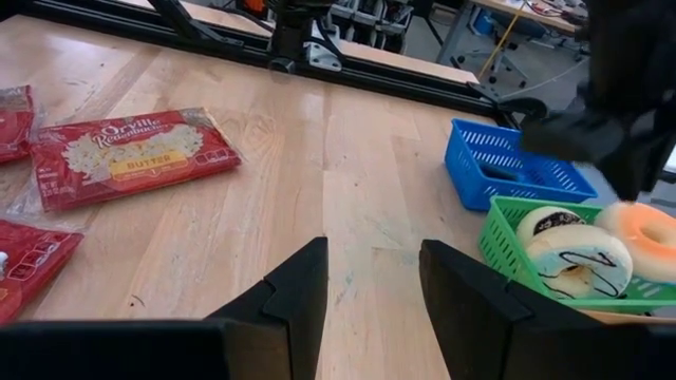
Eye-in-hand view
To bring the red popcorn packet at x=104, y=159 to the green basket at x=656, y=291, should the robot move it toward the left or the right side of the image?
right
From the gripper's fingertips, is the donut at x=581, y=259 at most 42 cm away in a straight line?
yep
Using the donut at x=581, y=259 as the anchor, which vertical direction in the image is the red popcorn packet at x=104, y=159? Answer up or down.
up
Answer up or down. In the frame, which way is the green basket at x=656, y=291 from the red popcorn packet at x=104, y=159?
down
